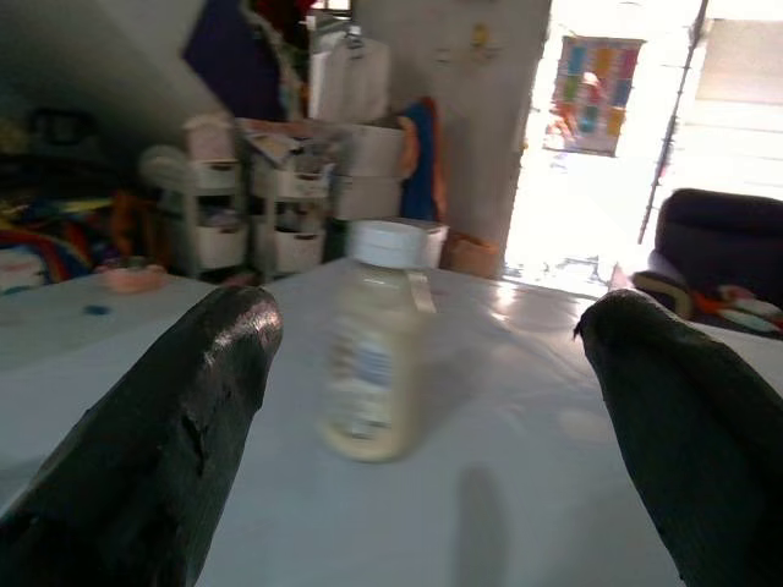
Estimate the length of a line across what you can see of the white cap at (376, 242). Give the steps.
Physical size ~ 3.8 cm
Edge pixels: (351, 239), (422, 249)
Size in pixels = sqrt((422 - 351)**2 + (249 - 239)**2) = 72 px
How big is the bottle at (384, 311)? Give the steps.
Physical size ~ 13.1 cm
Edge pixels: (364, 461), (396, 224)
Size in pixels = sqrt((396 - 364)**2 + (461 - 224)**2) = 239 px
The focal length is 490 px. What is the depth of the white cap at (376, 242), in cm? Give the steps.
Depth = focal length * physical size / size in pixels = 490 * 3.8 / 72 = 25.9 cm
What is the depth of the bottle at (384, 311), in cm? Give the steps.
Depth = focal length * physical size / size in pixels = 490 * 13.1 / 239 = 26.9 cm
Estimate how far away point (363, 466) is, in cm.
27.7
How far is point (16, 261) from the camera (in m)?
1.254
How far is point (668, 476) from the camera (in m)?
0.075
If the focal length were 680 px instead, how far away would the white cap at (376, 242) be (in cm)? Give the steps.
Depth = focal length * physical size / size in pixels = 680 * 3.8 / 72 = 35.9 cm
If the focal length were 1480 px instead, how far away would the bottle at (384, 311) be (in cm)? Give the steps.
Depth = focal length * physical size / size in pixels = 1480 * 13.1 / 239 = 81.1 cm
